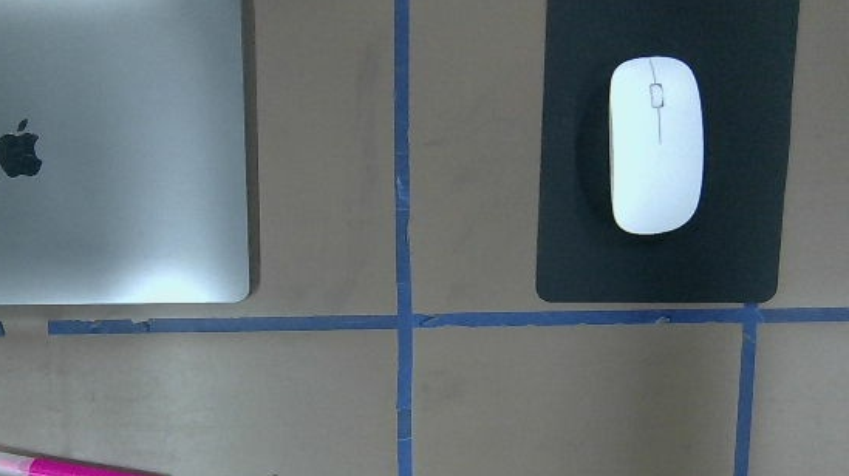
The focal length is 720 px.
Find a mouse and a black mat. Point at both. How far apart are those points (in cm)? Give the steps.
Mouse: pixel (656, 142), depth ≈ 44.6 cm
Black mat: pixel (741, 251), depth ≈ 48.2 cm
Gap in the image plane ≈ 9.6 cm
Depth gap = 48.2 − 44.6 = 3.6 cm
Distance = √(gap in the image plane² + depth gap²) = √(9.6² + 3.6²) = 10.3 cm
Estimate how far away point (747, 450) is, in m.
0.502
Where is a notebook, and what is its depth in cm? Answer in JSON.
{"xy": [61, 142], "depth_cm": 46.9}
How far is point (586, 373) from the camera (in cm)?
49.4
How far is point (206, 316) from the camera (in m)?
0.488
